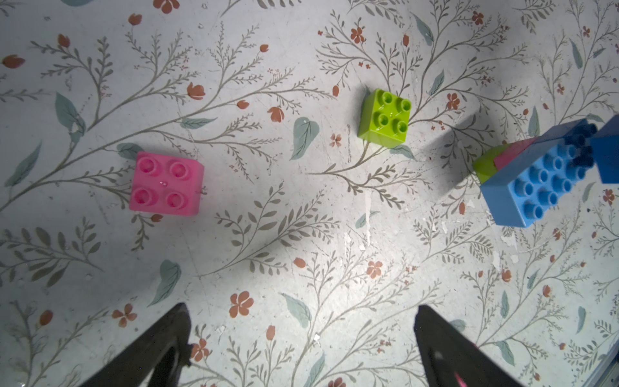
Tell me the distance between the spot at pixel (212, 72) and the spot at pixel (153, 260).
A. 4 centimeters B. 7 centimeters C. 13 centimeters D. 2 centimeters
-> C
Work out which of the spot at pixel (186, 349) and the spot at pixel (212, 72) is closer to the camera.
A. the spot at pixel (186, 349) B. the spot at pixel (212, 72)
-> A
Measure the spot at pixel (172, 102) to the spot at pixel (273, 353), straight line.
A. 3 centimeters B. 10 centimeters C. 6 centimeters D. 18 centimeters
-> D
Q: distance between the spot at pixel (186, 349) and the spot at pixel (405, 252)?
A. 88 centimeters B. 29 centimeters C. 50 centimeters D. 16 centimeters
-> D
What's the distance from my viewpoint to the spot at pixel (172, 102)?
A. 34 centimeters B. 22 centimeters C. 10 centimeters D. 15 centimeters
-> D
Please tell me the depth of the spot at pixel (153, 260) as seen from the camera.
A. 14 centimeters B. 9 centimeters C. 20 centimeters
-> A
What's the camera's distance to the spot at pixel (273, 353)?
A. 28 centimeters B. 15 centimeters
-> B
